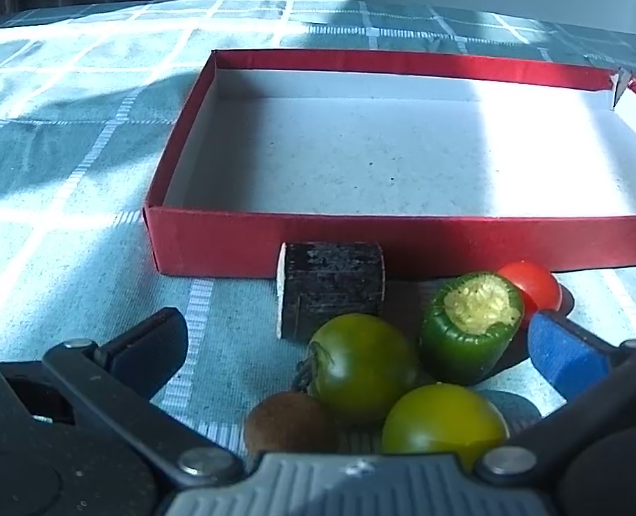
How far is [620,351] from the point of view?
9.4 cm

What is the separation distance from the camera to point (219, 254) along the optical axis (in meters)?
0.20

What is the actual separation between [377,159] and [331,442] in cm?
18.1

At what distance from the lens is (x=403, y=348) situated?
5.97 inches

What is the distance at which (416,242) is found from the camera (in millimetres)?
194

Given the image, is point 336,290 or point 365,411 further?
point 336,290

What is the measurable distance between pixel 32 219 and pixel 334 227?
6.10 inches

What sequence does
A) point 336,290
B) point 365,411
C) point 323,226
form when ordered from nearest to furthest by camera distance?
point 365,411, point 336,290, point 323,226

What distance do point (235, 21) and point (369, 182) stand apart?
0.31 metres

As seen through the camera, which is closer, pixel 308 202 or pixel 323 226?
pixel 323 226

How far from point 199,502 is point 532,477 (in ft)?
0.14

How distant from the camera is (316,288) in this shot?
16.8 centimetres

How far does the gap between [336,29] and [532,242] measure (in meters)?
0.36

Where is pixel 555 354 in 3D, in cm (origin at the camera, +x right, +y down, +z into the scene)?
(5.9, 2.6, 12.0)

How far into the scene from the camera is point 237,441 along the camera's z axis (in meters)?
0.15

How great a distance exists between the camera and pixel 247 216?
0.18 meters

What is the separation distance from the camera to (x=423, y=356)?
0.565ft

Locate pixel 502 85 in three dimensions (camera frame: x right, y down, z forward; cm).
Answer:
(13.5, -12.5, 34.6)

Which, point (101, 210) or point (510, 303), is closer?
point (510, 303)

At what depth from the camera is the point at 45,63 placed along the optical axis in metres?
0.40

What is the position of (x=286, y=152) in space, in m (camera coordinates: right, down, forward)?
(-0.018, -0.059, 0.285)

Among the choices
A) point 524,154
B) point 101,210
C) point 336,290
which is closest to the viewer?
point 336,290
